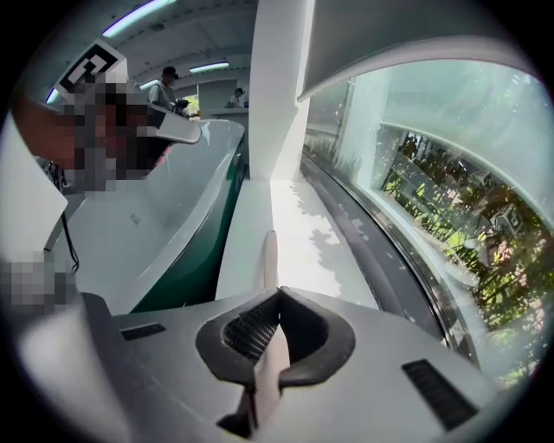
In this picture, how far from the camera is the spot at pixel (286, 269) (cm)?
24.5

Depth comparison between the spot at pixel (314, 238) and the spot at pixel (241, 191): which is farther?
spot at pixel (241, 191)

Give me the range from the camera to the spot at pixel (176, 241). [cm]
15.5

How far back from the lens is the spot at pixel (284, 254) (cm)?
27.1

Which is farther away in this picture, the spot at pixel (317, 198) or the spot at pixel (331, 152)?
spot at pixel (331, 152)

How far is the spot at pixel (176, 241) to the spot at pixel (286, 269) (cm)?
19.1

